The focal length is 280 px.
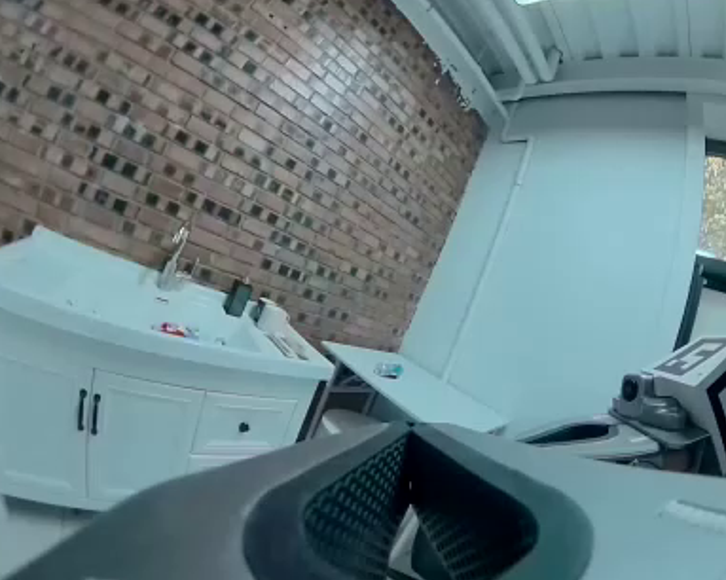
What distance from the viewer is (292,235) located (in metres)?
1.266

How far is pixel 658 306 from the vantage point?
0.849 meters

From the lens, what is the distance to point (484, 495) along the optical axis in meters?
0.060

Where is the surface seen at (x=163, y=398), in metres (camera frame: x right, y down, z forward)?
(-0.533, 0.282, 0.676)

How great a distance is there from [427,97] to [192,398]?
1788 millimetres

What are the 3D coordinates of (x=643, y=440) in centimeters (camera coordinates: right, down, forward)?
(16.5, 9.4, 11.0)

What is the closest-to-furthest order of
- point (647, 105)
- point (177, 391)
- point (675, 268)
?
point (177, 391)
point (675, 268)
point (647, 105)

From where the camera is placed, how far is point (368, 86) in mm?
1242

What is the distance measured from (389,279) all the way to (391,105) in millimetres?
963

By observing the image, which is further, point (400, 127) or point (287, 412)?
point (400, 127)

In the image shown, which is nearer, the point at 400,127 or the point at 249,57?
the point at 249,57

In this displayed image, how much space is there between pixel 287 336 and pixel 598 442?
42.10 inches

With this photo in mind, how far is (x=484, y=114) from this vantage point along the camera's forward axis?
1.755m

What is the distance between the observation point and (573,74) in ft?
4.141

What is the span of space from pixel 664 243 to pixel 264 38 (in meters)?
1.968

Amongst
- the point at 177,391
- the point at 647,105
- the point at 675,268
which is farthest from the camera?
the point at 647,105

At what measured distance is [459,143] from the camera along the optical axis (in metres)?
1.686

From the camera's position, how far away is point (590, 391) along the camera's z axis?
97.7cm

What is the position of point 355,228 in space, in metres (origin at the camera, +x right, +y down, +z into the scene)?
(-0.042, -0.312, 1.439)

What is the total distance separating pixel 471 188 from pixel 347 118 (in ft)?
3.275

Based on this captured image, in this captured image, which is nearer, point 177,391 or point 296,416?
point 177,391

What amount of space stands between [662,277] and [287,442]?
1694 millimetres

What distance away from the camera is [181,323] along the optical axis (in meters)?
0.942
